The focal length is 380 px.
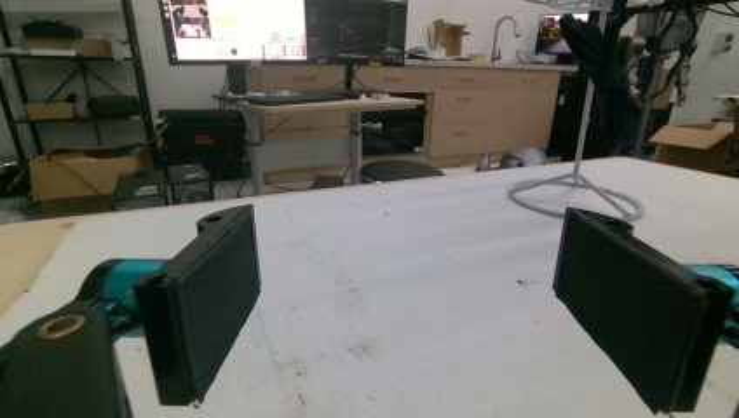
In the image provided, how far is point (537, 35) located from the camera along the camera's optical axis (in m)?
3.441

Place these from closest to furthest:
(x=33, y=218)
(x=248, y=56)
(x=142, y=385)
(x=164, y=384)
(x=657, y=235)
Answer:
(x=164, y=384), (x=142, y=385), (x=657, y=235), (x=248, y=56), (x=33, y=218)

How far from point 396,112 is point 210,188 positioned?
1.705 meters

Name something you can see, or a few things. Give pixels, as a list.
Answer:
- hanging cloth (602, 79)

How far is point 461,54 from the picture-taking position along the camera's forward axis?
3264 mm

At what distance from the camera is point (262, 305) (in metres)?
0.236

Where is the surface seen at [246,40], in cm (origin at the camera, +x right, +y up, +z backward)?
(-53.4, 72.9, -163.0)

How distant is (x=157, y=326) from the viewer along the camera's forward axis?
0.203 feet

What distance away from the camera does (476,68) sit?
9.665ft

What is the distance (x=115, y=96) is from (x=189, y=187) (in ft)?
5.130

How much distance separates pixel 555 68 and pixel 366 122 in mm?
1675

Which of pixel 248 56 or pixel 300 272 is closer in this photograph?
pixel 300 272

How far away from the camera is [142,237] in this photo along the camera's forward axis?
0.326 meters

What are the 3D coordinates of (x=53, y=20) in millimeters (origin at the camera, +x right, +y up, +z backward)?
(-2106, 1259, -2500)

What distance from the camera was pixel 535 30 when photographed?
11.245ft

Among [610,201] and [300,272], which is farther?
[610,201]

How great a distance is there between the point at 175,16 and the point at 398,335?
1.653 meters

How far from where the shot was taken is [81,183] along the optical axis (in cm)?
216.8
